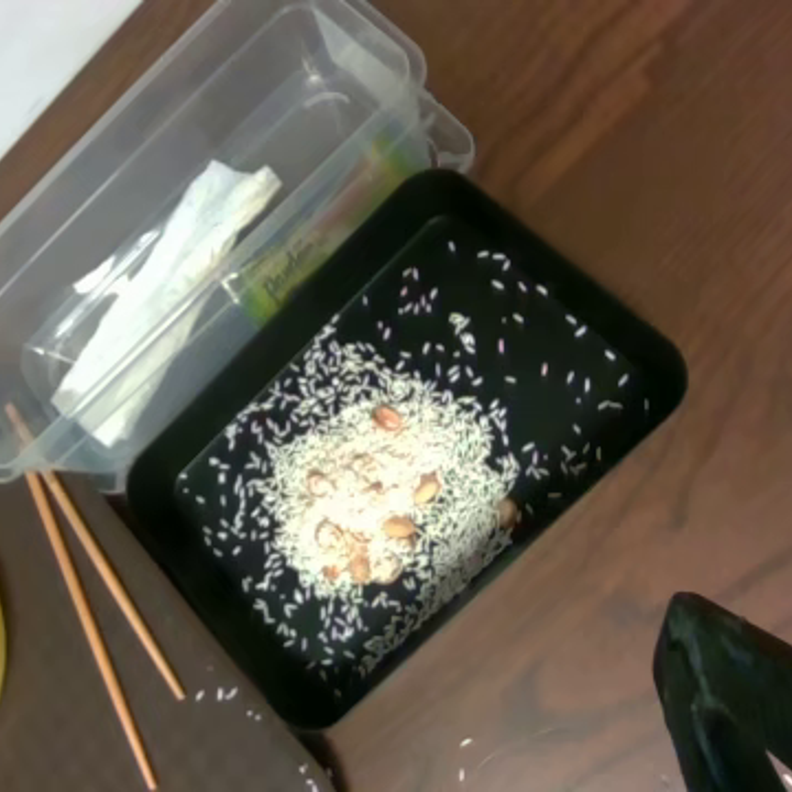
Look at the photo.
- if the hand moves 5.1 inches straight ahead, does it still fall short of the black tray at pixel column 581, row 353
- Yes.
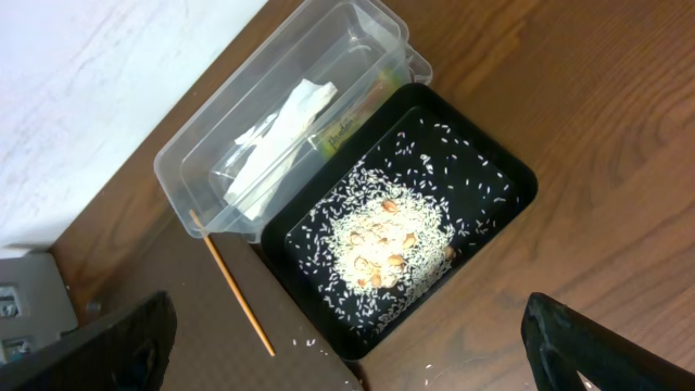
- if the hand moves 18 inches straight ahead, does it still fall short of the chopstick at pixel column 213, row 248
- No.
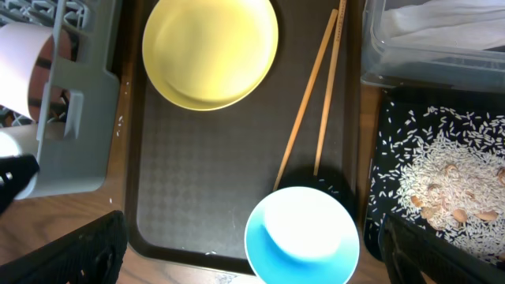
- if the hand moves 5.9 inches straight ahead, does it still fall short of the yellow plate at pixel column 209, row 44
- Yes.
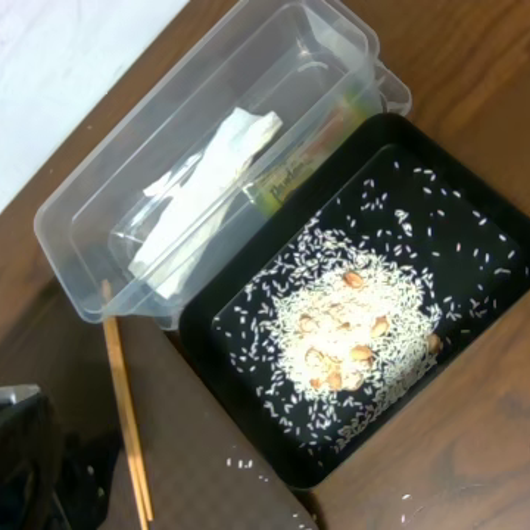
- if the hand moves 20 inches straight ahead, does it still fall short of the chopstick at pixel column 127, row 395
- No.
